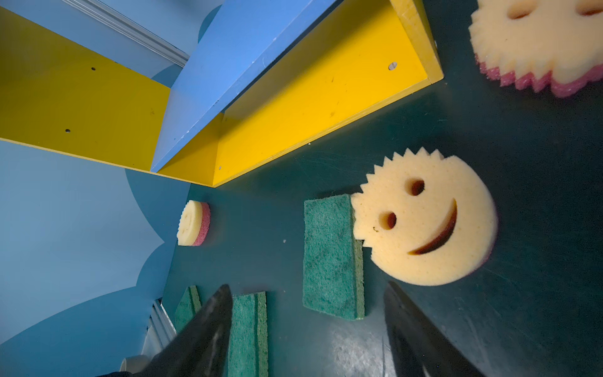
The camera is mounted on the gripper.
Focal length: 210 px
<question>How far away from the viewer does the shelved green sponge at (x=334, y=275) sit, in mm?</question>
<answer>223 millimetres</answer>
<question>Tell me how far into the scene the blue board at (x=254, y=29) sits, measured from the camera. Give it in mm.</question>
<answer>214 millimetres</answer>
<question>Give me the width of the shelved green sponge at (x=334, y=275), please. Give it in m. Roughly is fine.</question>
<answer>0.07 metres</answer>
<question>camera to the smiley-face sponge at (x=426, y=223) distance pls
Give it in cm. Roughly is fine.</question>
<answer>16 centimetres</answer>
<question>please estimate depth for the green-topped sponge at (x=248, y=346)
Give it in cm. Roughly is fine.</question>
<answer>29 centimetres</answer>
